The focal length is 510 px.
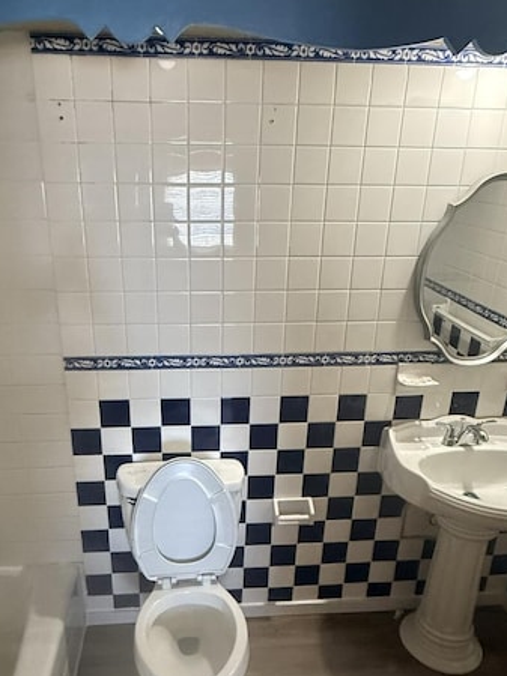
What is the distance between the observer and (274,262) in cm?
150

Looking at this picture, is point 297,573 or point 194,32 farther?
point 297,573

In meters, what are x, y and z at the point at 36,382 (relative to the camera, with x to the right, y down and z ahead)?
(-0.64, 0.14, 1.46)

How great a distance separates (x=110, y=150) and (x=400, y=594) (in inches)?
68.3

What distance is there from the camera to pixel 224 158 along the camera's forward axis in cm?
142

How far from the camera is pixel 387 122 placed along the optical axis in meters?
1.47

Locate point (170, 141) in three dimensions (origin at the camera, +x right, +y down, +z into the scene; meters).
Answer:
(-0.22, -0.48, 1.39)

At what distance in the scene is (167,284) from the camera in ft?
4.81

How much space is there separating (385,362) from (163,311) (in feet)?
2.30

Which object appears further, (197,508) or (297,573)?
(297,573)

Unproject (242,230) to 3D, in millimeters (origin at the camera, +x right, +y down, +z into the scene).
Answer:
(-36, -279, 1468)

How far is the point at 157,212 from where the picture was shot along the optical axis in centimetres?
142

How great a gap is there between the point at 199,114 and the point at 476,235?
2.76 feet

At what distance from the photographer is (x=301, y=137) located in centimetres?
144

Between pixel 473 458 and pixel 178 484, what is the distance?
0.92 metres

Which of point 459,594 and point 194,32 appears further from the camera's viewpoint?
point 459,594

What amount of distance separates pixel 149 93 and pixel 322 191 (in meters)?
0.51

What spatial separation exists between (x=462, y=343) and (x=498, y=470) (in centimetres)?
42

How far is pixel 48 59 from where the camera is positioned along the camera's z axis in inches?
51.4

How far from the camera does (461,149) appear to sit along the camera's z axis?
1.52m

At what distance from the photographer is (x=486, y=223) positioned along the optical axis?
5.17ft
